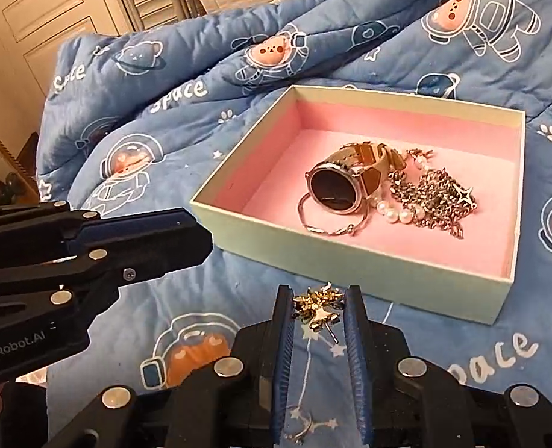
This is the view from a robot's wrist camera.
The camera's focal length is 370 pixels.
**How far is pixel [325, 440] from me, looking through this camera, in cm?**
16.8 cm.

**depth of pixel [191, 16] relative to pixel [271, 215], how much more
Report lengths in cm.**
90.1 cm.

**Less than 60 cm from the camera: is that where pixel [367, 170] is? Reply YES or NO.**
YES.

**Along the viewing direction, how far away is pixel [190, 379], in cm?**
7.9 cm.

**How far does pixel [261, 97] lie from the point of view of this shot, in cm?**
40.3 cm.

